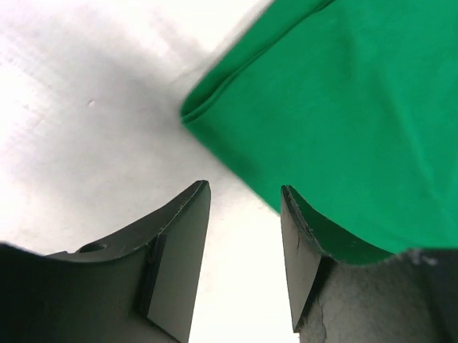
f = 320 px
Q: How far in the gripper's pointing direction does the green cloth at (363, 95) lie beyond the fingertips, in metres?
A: Roughly 0.081 m ahead of the tips.
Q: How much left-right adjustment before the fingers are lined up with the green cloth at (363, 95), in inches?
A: Should be 3.0 in right.
